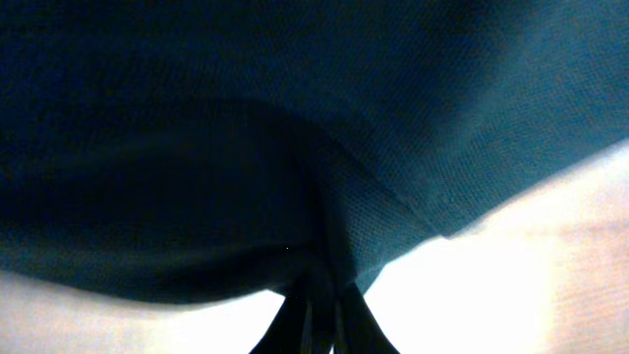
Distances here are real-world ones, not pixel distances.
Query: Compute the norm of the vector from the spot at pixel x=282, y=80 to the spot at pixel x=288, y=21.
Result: 0.5in
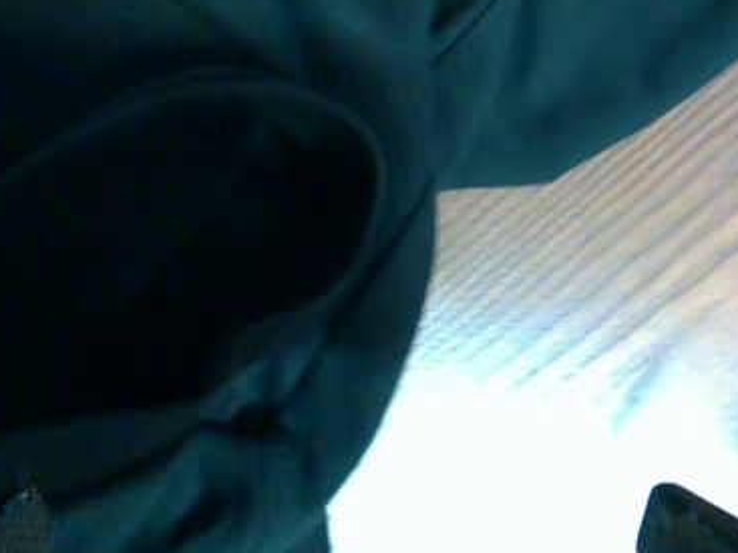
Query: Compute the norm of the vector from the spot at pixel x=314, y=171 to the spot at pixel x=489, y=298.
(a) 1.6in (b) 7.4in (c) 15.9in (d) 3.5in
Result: d
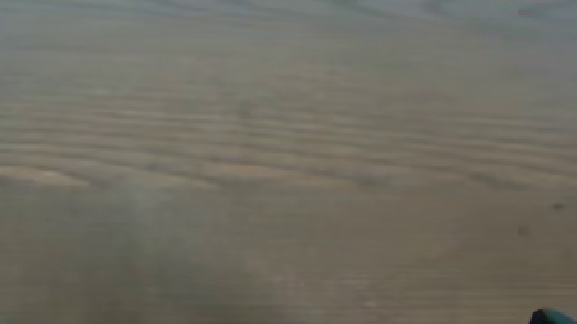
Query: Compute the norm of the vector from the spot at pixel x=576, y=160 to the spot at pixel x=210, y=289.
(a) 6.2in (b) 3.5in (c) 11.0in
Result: c
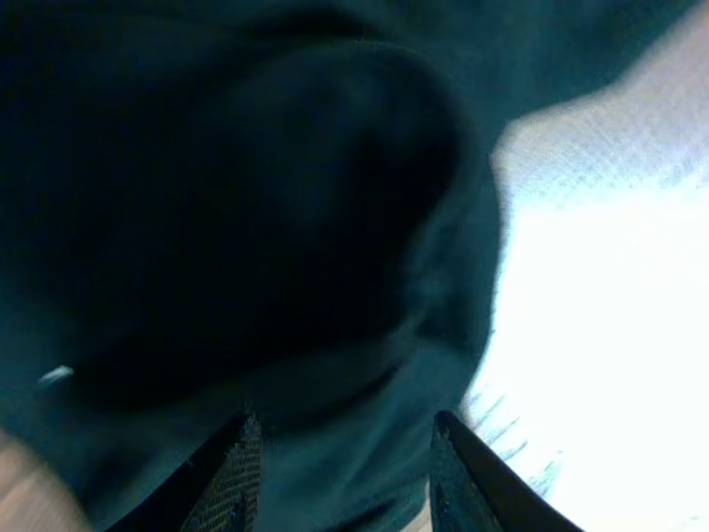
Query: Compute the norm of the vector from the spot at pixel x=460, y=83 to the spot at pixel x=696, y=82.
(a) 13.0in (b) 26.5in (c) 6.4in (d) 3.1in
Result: d
